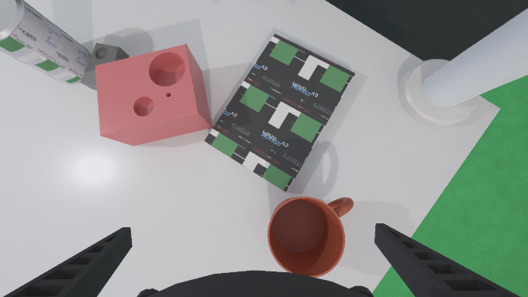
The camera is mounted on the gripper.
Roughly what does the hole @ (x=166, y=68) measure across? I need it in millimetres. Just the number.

45

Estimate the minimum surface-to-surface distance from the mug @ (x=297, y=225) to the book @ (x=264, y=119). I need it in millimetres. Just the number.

8

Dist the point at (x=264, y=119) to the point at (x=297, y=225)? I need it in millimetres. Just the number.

141

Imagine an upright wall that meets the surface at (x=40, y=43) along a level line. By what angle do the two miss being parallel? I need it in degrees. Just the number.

0

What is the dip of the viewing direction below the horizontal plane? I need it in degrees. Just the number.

81

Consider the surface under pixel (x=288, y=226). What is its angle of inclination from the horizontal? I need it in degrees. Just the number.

0

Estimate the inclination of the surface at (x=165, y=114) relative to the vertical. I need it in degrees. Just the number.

90

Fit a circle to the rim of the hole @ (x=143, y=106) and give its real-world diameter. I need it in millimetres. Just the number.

25

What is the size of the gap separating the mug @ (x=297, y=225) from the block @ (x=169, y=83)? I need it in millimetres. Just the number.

135

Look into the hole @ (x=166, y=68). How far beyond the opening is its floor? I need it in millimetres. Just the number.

25

